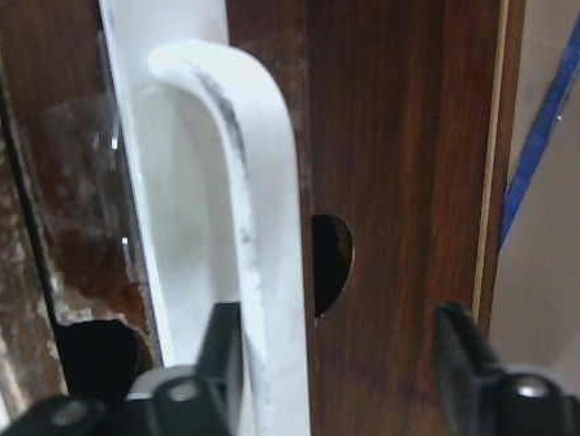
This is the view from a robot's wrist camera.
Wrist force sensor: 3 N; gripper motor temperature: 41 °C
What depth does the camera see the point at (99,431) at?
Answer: The camera is 4.1 in from the point at (99,431).
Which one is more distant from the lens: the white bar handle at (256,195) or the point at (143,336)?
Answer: The point at (143,336) is more distant.
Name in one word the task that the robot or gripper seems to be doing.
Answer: Opening
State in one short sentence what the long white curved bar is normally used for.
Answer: It is gripped to pull a door or drawer open or closed.
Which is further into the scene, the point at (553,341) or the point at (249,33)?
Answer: Farther: the point at (553,341)
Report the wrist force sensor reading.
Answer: The wrist force sensor reads 3 N.
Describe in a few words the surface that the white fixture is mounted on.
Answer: Dark brown wood-look panel
